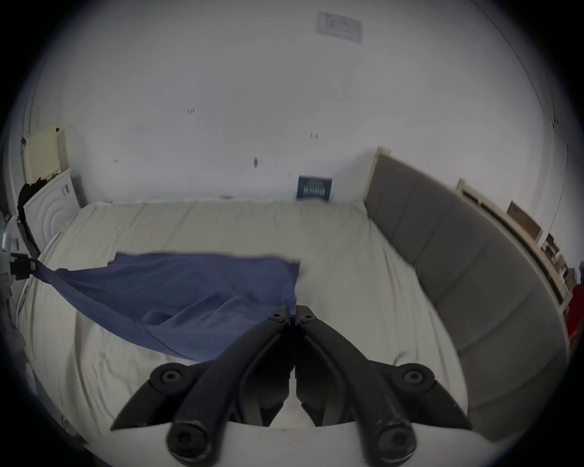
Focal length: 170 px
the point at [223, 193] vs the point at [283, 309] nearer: the point at [283, 309]
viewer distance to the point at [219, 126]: 0.69 m
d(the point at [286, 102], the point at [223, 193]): 0.58 m
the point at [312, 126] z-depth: 0.73 m
